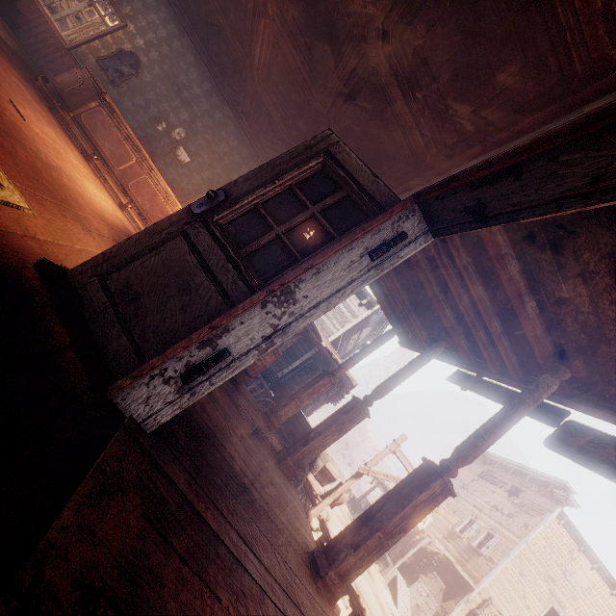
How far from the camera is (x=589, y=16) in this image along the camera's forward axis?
215cm

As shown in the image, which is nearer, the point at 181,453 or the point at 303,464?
the point at 181,453

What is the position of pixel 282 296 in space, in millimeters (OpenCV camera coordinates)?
(-156, -68, 1886)

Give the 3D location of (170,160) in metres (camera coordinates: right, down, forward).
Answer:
(-3.85, -4.14, 8.64)

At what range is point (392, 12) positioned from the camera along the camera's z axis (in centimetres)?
336

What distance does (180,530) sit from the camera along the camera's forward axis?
1.51m

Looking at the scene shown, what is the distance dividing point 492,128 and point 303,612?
4.56 metres

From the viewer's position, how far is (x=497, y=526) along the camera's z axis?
2036 centimetres

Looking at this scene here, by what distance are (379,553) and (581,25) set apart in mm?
4769

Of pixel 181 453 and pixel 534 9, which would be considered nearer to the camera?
pixel 181 453

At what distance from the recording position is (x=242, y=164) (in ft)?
30.0

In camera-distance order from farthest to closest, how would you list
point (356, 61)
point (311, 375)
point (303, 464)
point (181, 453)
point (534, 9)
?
point (311, 375) > point (303, 464) > point (356, 61) > point (534, 9) > point (181, 453)

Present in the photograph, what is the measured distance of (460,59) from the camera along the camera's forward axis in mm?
3027

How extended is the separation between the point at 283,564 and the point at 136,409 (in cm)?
182

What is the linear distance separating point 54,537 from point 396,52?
4.87 m

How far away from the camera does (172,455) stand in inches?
73.1

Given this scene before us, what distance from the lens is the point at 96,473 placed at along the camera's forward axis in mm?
1239

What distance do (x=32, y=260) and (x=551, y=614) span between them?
34.6 meters

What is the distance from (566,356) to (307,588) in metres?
3.78

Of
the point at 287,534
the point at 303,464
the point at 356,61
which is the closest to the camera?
the point at 287,534

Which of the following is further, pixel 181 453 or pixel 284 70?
pixel 284 70

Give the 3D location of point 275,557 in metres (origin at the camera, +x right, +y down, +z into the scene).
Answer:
(-0.25, 1.94, 2.39)

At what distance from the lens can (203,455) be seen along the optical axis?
2.32m
